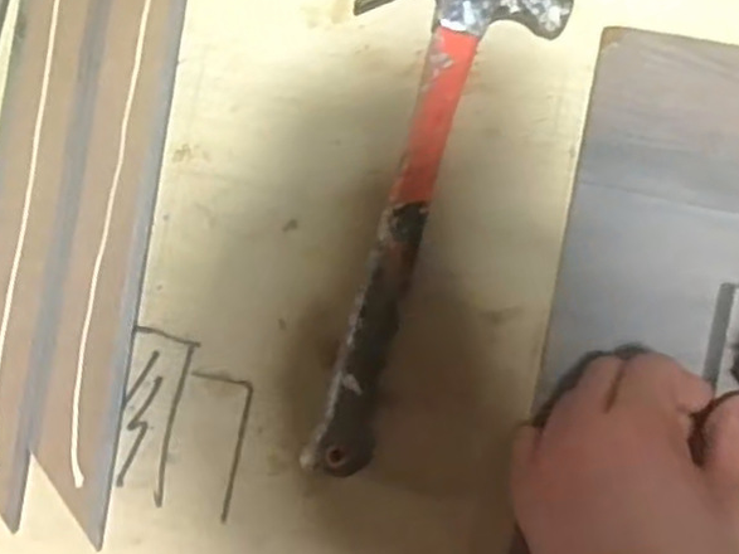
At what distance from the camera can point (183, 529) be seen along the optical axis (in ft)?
1.471

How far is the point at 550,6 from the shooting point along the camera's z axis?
0.438m

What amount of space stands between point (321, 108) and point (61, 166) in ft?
0.470

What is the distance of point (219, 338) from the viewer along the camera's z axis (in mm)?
451

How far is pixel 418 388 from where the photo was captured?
0.447 metres

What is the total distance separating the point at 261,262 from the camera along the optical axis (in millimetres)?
452

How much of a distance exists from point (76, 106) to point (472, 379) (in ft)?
0.825

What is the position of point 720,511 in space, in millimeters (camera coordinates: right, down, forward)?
(136, 92, 379)

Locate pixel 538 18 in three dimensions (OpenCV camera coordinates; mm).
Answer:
(82, -129, 440)

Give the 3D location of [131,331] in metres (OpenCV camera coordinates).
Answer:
(-0.126, 0.029, 0.446)

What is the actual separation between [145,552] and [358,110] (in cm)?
25.5

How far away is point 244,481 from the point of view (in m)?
0.450

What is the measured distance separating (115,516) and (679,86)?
361 mm

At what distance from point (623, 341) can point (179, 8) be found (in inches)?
11.24

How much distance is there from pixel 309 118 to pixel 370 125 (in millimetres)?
33

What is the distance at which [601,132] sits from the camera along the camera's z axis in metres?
0.454

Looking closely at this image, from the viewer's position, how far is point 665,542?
1.181 ft

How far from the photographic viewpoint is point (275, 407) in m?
0.453
